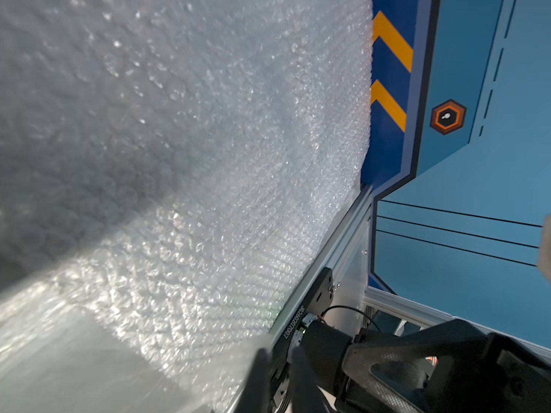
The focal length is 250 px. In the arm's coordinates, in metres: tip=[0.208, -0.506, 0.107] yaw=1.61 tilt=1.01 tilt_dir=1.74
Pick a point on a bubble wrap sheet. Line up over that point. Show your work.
Bubble wrap sheet: pixel (151, 135)
Spot straight below the gripper: (156, 289)
Error right in the image ≈ 0.011 m (measured in the arm's xy plane; from this camera angle, the point appears left of the landing spot)
Error up in the image ≈ 0.075 m
Image right, in the arm's axes = (cos(yaw), sin(yaw)) = (cos(1.61), sin(1.61)) = (-0.039, 0.999)
Image up, in the arm's axes = (-sin(yaw), cos(yaw)) = (-0.999, -0.039)
Move = error right × image right + error up × image up = 0.011 × (-0.039, 0.999) + 0.075 × (-0.999, -0.039) = (-0.075, 0.008) m
New position = tip + move = (0.208, -0.506) + (-0.075, 0.008) = (0.133, -0.498) m
Distance to move = √((-0.075)² + 0.008²) = 0.075 m
Already lined up (within 0.02 m)? 0.075 ≥ 0.02, so no
